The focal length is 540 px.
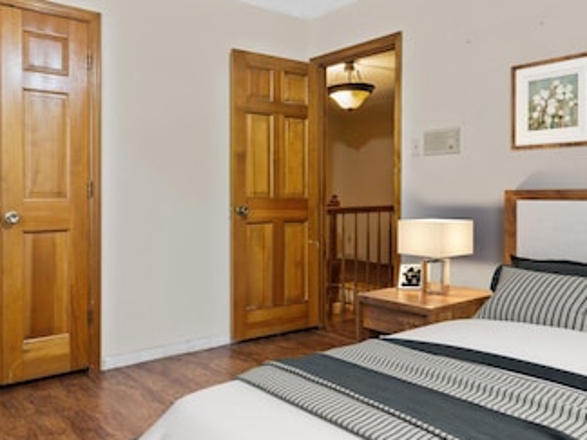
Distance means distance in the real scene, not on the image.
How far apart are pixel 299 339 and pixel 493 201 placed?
1.88 m

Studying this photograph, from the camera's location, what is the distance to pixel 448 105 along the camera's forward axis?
3.47 metres

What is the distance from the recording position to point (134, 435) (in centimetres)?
257

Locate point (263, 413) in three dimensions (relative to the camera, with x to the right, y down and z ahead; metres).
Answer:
(-0.08, 0.53, 1.49)

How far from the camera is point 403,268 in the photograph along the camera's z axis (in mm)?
3403

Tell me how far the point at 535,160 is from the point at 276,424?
2.32 meters

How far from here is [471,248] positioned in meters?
3.18

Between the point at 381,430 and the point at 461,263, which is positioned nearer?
the point at 381,430

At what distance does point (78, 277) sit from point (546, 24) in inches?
123

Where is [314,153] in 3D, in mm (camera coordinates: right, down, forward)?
(172, -566, 4464)

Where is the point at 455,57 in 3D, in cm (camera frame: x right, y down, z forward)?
(103, -104, 340)

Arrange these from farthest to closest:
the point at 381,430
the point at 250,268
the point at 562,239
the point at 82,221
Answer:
1. the point at 250,268
2. the point at 82,221
3. the point at 562,239
4. the point at 381,430

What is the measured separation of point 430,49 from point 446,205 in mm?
1043

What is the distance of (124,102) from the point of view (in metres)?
3.49

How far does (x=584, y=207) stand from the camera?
109 inches

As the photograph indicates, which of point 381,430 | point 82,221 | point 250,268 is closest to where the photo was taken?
point 381,430

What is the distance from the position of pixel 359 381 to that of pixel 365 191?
22.9ft

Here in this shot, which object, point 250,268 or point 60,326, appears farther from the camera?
point 250,268

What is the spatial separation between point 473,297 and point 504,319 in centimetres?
61

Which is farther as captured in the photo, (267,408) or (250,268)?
(250,268)

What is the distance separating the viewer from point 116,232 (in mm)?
3497

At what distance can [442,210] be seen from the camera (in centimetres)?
353

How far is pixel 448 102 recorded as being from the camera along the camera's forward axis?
347cm
